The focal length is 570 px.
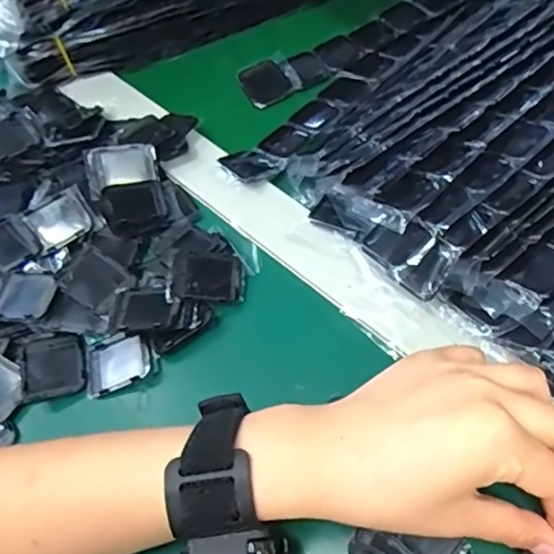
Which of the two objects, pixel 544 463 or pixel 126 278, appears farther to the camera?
pixel 126 278

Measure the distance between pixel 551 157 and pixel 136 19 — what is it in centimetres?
33.9

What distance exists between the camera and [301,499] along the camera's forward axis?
234 mm

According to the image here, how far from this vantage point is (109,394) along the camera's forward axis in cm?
35.0

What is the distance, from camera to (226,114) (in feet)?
1.69

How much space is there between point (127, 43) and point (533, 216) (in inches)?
13.99

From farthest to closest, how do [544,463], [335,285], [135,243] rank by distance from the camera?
1. [135,243]
2. [335,285]
3. [544,463]

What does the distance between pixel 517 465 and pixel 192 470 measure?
130 mm

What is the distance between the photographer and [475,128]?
33.8 centimetres

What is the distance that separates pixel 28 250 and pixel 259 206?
14.7 cm

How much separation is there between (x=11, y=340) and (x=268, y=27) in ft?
1.08

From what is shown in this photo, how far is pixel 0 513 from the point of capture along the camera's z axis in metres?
0.26

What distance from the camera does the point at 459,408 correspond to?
0.737ft

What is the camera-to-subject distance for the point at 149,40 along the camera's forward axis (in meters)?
0.49

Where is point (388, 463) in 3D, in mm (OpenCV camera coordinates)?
(46, 75, 227)

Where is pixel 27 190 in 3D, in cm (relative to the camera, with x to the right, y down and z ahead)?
(-16.3, -5.8, 41.6)

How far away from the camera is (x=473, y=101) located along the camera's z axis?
351mm

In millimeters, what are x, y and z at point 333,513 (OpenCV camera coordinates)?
(24, 97, 234)

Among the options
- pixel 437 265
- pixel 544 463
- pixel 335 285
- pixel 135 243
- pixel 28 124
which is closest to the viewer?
pixel 544 463

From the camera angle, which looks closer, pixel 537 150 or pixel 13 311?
pixel 537 150

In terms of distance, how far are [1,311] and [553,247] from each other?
32.5 centimetres

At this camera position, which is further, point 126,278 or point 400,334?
point 126,278

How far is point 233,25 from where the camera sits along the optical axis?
50.4cm
